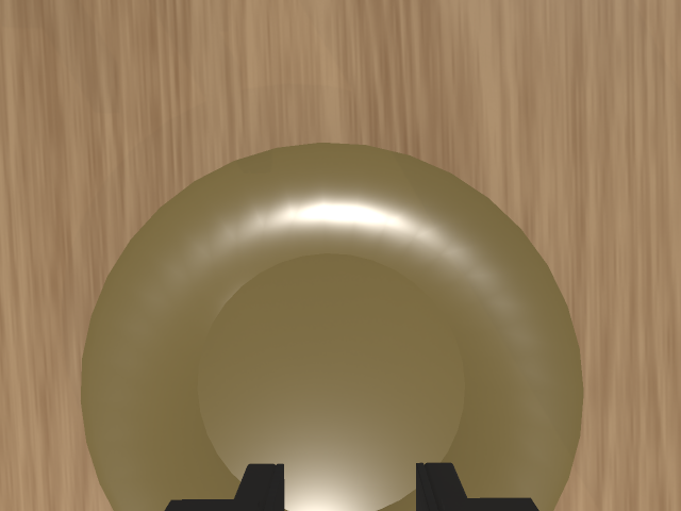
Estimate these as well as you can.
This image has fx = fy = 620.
- measured distance the plate at (330, 341) to the surface at (210, 457) (inches): 2
- the surface at (80, 100) depth value (inches): 8
- lens-to-plate at (330, 341) distance (inches): 8
